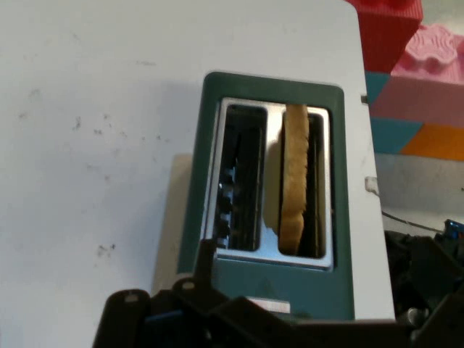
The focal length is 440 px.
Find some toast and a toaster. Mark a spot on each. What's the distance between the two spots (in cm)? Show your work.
Toast: at (293, 177), depth ≈ 28.6 cm
Toaster: at (268, 291), depth ≈ 29.6 cm
Offset in the image plane ≈ 7.8 cm
Depth offset = 29.6 − 28.6 = 1.0 cm
Straight-line distance = √(offset in the image plane² + depth offset²) = √(7.8² + 1.0²) = 7.9 cm
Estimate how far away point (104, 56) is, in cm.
58.6
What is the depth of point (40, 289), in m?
0.437
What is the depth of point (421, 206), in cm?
115.5
